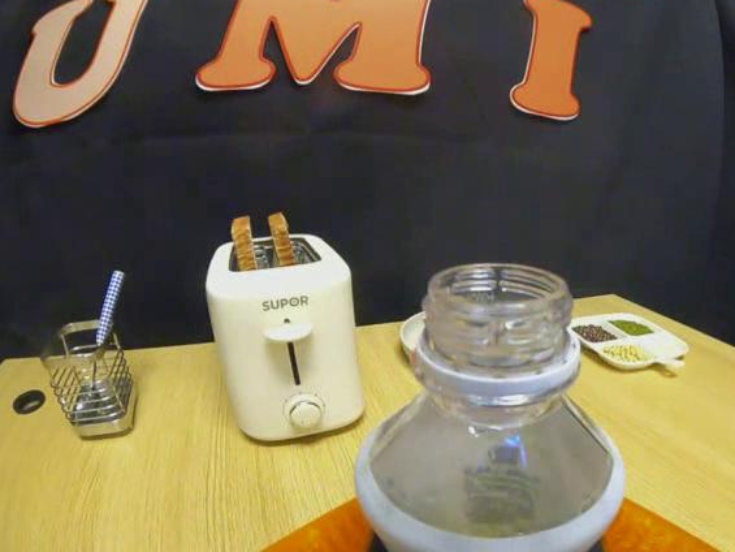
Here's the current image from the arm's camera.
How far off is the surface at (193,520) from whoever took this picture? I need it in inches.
Roughly 9.0 inches.
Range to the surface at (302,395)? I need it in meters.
About 0.302 meters from the camera.
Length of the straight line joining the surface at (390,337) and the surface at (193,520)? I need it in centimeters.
~35.0 centimeters
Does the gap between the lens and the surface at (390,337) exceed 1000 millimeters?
no
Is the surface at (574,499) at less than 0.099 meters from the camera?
yes
